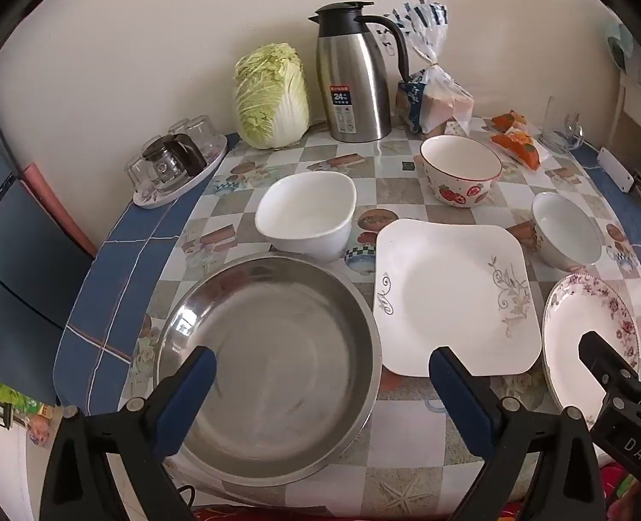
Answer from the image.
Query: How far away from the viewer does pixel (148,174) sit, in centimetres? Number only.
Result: 46.4
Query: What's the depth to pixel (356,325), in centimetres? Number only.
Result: 23.5
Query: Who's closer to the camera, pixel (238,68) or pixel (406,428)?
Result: pixel (406,428)
